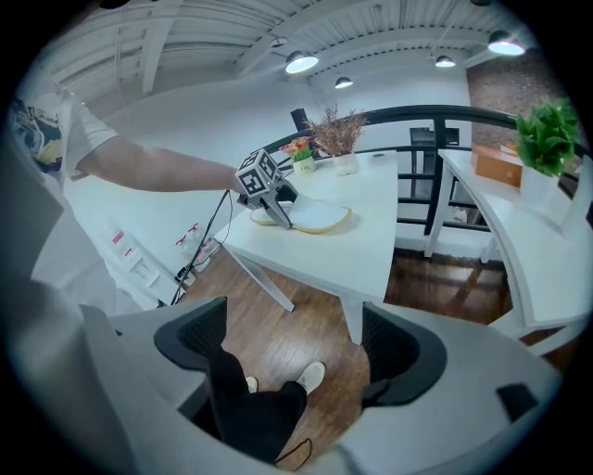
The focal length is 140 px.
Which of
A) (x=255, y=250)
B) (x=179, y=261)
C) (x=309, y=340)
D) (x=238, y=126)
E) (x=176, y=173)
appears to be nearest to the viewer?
(x=176, y=173)

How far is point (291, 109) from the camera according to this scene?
339.1cm

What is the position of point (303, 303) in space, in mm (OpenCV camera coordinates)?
(57, 566, 1047)

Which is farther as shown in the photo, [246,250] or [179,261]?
[179,261]

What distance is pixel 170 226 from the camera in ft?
5.608

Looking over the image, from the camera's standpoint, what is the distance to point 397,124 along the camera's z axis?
8.623 feet

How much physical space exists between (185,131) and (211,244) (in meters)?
1.953

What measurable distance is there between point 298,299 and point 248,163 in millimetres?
1080

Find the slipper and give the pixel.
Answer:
[314,217]

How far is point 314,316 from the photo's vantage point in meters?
0.935

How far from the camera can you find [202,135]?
186.5 centimetres

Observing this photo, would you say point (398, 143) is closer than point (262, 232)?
No

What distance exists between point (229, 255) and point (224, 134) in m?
2.260

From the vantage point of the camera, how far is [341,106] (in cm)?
361.5

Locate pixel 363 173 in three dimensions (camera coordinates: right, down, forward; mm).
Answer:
(275, -241, 514)

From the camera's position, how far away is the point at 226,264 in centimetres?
179.8

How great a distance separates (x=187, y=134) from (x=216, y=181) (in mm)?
2549

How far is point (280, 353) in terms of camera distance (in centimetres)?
79.0
